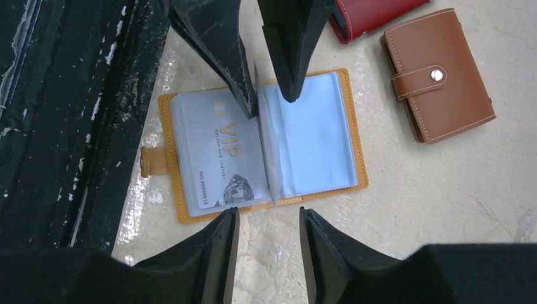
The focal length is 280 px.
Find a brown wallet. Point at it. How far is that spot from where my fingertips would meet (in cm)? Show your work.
Where the fingertips would meet: at (269, 223), depth ~ 14.6 cm
Brown wallet: at (439, 87), depth ~ 22.5 cm
Ahead = object depth - fingertip depth = 22.5 - 14.6 = 7.9 cm
Right of the fingertips ~ 13.9 cm
Down from the fingertips ~ -9.2 cm
Distance = sqrt(ahead**2 + right**2 + down**2) = sqrt(7.9**2 + 13.9**2 + (-9.2)**2) = 18.4 cm
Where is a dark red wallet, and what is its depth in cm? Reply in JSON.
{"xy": [358, 16], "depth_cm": 22.5}
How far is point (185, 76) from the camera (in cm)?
22.6
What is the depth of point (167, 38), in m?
0.226
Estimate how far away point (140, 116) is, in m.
0.224
